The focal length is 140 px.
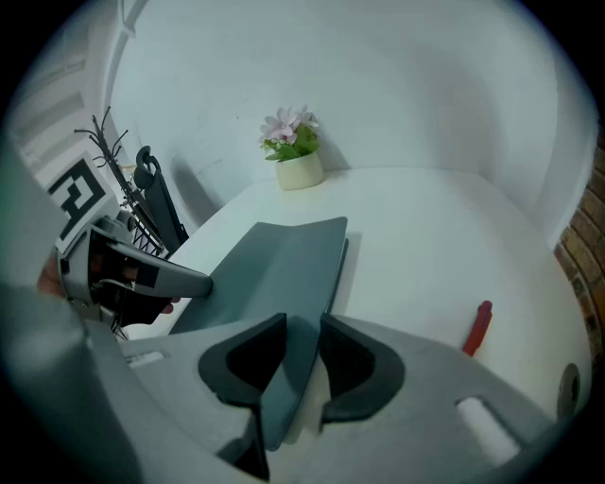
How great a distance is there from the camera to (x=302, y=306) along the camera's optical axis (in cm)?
11.8

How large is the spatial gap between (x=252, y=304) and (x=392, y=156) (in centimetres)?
46.3

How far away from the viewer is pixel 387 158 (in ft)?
1.088

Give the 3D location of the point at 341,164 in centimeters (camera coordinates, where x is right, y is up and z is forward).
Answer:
(12.0, 23.4, 39.3)

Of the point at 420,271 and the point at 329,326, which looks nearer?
the point at 329,326

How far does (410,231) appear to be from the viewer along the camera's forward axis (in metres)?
0.163

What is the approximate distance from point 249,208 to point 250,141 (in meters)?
0.285

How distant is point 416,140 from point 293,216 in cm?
38.3

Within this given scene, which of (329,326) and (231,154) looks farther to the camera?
(231,154)

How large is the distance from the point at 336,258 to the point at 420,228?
0.135m

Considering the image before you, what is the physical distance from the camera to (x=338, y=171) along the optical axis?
1.309ft

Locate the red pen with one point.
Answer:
(477,326)

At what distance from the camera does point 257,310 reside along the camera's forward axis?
0.126m

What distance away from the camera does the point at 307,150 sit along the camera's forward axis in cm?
31.5

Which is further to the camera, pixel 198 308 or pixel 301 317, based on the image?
pixel 198 308

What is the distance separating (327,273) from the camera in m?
0.128

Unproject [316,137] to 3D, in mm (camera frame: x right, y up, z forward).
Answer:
(34, 254, 303)

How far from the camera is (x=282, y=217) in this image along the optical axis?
0.271m
